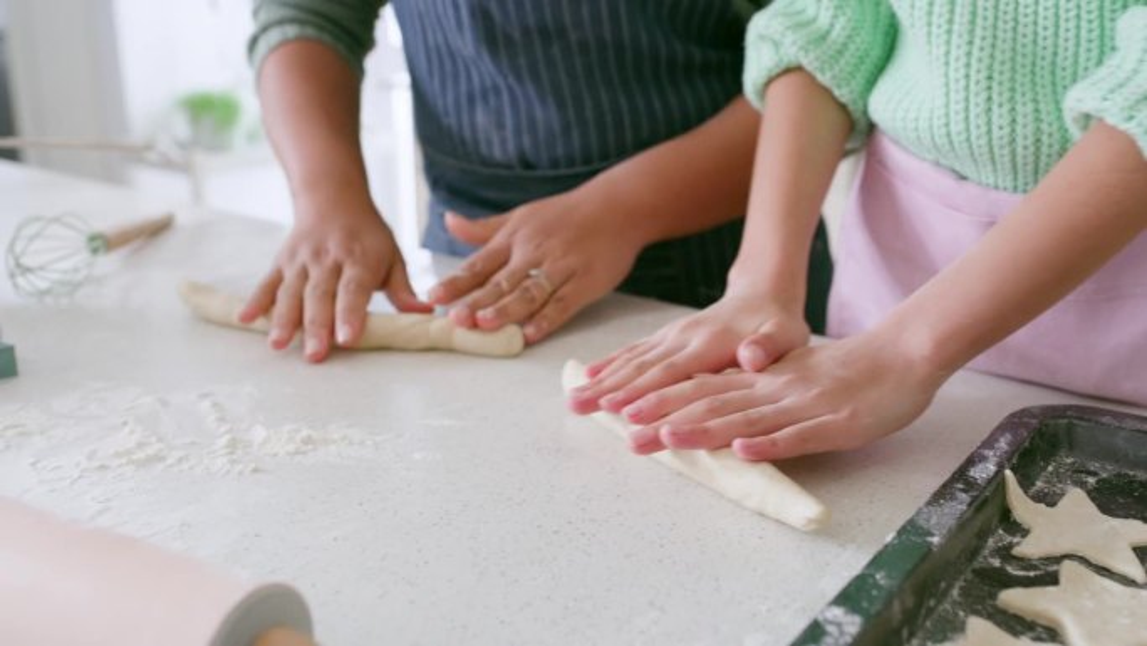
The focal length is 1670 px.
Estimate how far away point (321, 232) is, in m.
1.390
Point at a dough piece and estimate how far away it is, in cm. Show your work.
Position in the image: (374, 328)
Edges: (183, 301), (522, 348)
Size in the image = √((522 − 183)² + (348 − 301)²) = 342 px
Physical size ≈ 26.0 cm
Depth = focal length × physical size / size in the image = 1670 × 26.0 / 342 = 127.0 cm
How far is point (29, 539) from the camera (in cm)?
84.7
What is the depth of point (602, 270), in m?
1.353
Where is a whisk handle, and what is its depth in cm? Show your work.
Position in the image: (128, 234)
Edges: (89, 247), (173, 218)
Size in the image = √((173 − 89)² + (247 − 218)²) = 89 px
Physical size ≈ 8.2 cm
Depth = focal length × physical size / size in the image = 1670 × 8.2 / 89 = 153.9 cm
